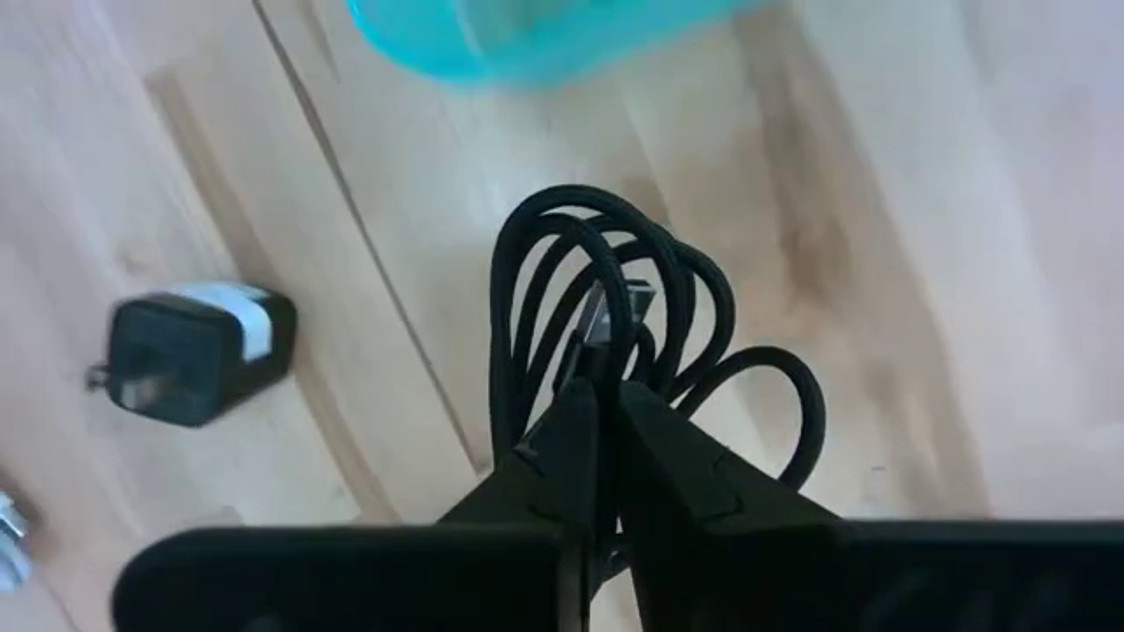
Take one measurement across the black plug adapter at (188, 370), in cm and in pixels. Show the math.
True size: about 4.0 cm
Edges: (178, 423), (206, 284)
Size in pixels = sqrt((206 - 178)^2 + (423 - 284)^2) = 142 px
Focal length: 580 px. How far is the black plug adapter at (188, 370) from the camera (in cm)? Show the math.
Distance = focal length * true size / size in pixels = 580 * 4.0 / 142 = 16.3 cm
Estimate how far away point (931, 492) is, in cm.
17.4
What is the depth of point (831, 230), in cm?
16.3
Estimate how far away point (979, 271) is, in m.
0.160
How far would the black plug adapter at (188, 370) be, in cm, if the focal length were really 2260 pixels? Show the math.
Distance = focal length * true size / size in pixels = 2260 * 4.0 / 142 = 63.7 cm
